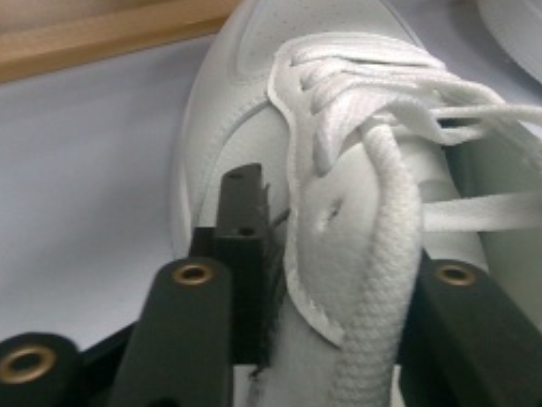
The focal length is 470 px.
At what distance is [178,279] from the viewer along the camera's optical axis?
0.246 feet

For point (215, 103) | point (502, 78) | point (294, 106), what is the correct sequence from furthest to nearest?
point (502, 78)
point (215, 103)
point (294, 106)

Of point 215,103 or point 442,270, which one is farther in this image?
point 215,103

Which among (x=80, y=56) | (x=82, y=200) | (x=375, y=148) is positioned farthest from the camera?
(x=80, y=56)

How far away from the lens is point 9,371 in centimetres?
5.7

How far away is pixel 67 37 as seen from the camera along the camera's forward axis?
21.4cm

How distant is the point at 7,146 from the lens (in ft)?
0.603

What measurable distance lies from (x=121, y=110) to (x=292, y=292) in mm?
151

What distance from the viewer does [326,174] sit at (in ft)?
0.306

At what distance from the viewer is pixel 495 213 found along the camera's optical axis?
0.095 m

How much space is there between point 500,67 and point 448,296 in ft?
0.848

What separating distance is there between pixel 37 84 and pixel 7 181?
5.3cm

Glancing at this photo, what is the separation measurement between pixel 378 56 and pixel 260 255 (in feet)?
0.272

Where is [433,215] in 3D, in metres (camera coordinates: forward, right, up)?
(0.097, 0.034, -0.002)

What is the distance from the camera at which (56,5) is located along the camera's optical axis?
0.763 ft

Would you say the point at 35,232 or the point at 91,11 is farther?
the point at 91,11

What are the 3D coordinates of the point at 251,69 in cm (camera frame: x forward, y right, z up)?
(14.9, -0.6, 4.3)

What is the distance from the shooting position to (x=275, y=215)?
0.100 meters

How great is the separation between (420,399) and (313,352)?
0.019 metres

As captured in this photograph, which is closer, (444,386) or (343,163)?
(444,386)

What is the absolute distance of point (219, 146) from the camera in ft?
0.464

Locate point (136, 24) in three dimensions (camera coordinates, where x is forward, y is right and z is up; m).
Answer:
(0.228, -0.066, 0.087)

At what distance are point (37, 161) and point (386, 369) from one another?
0.162 metres
